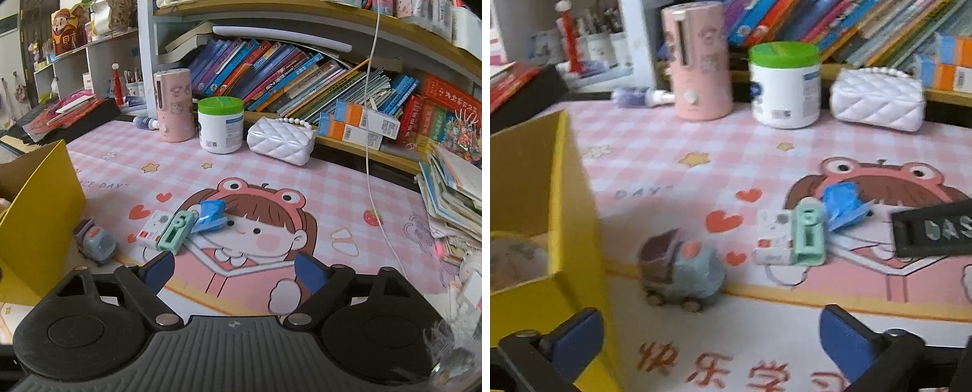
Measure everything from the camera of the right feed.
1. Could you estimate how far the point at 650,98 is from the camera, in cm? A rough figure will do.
About 60 cm from the camera.
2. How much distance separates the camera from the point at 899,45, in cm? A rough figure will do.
Close to 55 cm.
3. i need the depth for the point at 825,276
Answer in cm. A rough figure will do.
Looks like 29 cm.
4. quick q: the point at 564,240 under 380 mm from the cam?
Yes.
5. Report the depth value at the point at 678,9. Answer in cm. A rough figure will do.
It's about 47 cm away.
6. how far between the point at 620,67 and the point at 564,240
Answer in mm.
Somewhere around 705 mm.
